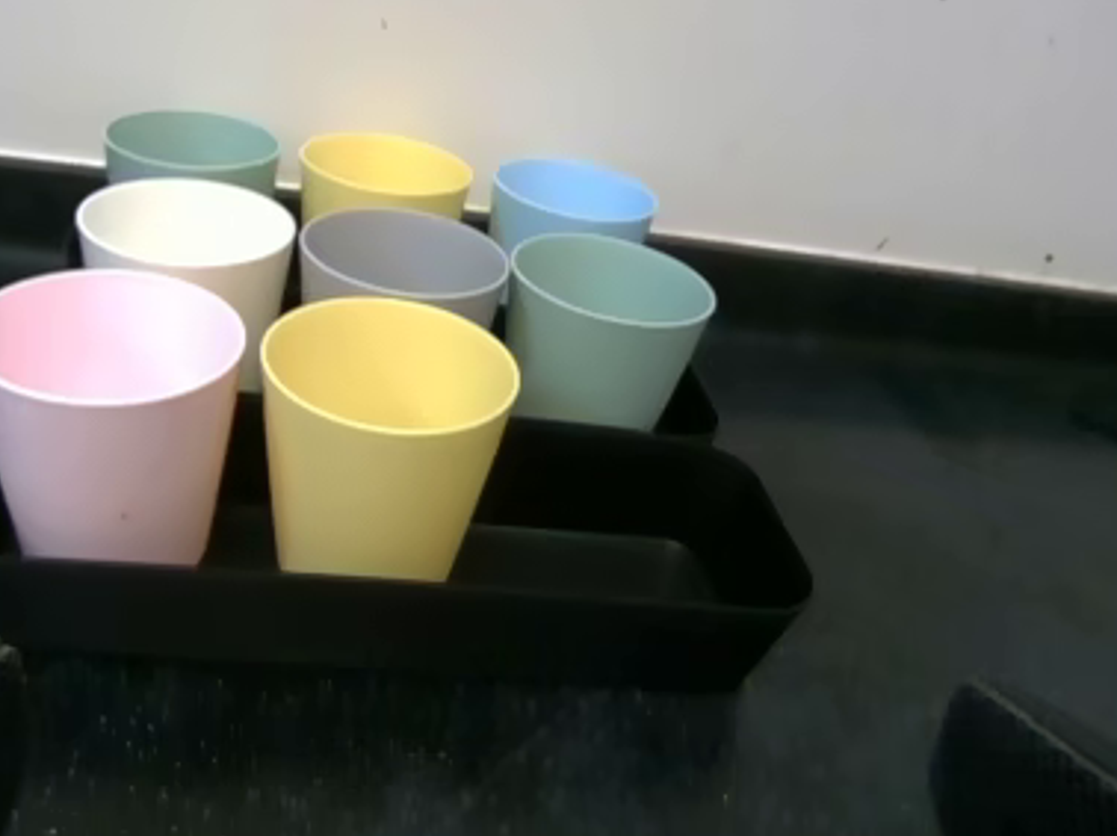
### For the yellow cup at (388, 376), is its width over 40 millimeters?
yes

### Order the yellow cup at (388, 376) and the green cup at (193, 143) by distance to the camera: which is closest?
the yellow cup

### Looking at this photo, what's the depth of the black tray at (548, 612)? (in mm)
271 millimeters

